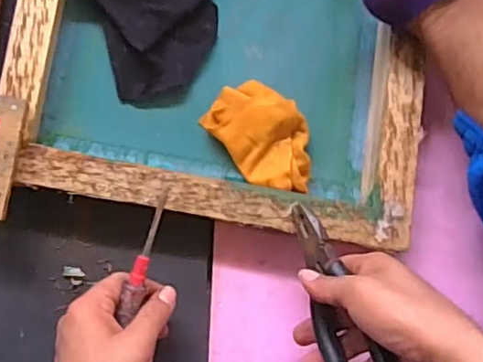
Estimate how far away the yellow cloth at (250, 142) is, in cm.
54.9
